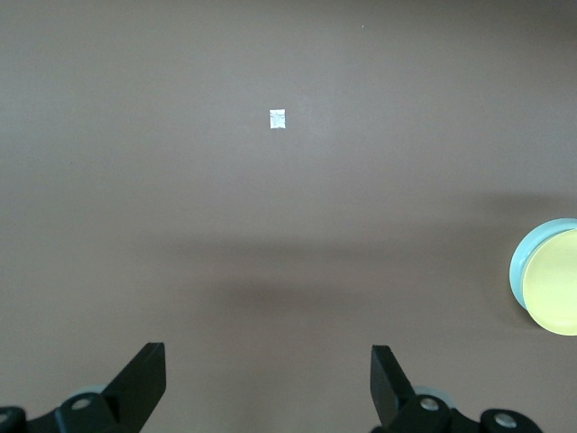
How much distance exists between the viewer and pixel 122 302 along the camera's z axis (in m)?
0.600

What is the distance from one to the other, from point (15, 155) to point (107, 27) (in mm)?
255

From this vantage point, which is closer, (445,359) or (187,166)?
(187,166)

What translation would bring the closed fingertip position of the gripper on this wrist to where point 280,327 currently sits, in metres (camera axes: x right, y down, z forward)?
(-0.008, 0.125, 0.445)

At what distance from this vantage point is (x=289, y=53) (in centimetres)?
54.4

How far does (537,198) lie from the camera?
1.908ft

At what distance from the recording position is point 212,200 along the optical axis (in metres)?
0.576

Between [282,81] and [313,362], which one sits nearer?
[282,81]

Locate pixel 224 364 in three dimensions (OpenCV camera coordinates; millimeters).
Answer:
(-118, 257, 620)

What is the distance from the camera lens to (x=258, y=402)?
63.1 centimetres

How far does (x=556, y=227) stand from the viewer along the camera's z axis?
1.888 ft

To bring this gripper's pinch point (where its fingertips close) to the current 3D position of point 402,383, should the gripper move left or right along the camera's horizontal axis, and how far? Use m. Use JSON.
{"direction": "right", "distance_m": 0.047}

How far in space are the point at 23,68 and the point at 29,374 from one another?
1.711 ft

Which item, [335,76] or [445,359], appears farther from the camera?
[445,359]

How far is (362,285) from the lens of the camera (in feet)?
1.968

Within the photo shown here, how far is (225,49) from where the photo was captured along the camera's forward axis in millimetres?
542

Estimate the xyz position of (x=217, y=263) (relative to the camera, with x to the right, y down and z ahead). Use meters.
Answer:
(-0.125, 0.073, 0.592)

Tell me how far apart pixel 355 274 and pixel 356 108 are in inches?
10.78

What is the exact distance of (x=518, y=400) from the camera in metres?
0.636

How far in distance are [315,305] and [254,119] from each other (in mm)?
327

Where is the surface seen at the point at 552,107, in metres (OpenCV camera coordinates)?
(0.421, -0.182, 0.559)

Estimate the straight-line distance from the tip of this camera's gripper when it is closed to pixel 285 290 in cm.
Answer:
43.9

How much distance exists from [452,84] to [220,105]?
14.59 inches

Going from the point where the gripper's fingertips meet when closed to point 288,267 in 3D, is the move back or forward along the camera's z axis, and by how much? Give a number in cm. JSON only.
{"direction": "forward", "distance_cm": 42.9}

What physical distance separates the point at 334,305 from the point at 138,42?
0.530 metres
